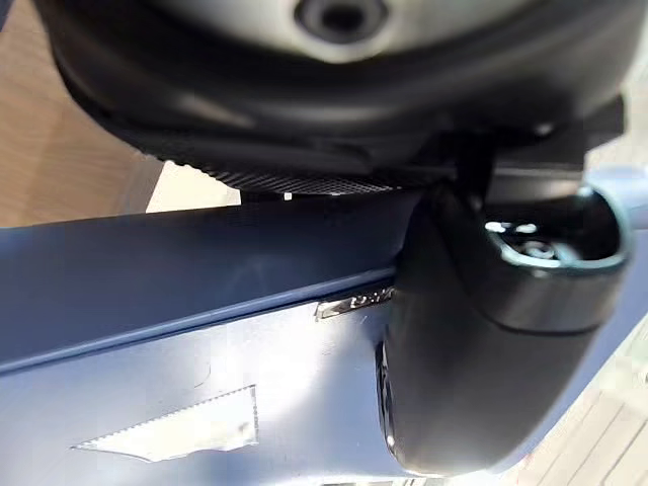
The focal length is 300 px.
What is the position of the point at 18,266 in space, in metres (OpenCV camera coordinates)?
(-0.072, 0.002, 0.067)

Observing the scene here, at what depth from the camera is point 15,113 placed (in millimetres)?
430

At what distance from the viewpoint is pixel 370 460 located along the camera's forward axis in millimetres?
134

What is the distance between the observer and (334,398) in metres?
0.097

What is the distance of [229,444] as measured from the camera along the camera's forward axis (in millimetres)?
98

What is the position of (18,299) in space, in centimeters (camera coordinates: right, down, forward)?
(-6.9, 0.9, 6.4)

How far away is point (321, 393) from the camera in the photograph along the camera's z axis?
0.093 metres

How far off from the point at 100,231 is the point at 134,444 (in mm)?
60

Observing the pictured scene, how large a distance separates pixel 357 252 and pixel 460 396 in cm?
3.8

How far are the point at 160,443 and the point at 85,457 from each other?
19 millimetres

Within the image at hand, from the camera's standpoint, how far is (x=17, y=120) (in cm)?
43.3

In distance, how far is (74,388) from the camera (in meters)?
0.066

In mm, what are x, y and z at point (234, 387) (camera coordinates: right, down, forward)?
(-28, 35, 81)

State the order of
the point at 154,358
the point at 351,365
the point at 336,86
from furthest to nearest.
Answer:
1. the point at 351,365
2. the point at 154,358
3. the point at 336,86

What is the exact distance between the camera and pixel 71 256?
0.228 ft

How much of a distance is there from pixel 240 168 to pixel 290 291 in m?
0.029

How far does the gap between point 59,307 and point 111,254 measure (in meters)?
0.015

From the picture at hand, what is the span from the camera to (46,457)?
7.7cm

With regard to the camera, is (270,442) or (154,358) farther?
(270,442)

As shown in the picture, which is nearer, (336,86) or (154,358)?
(336,86)

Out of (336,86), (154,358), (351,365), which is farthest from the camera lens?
(351,365)

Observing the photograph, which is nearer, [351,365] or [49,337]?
[49,337]
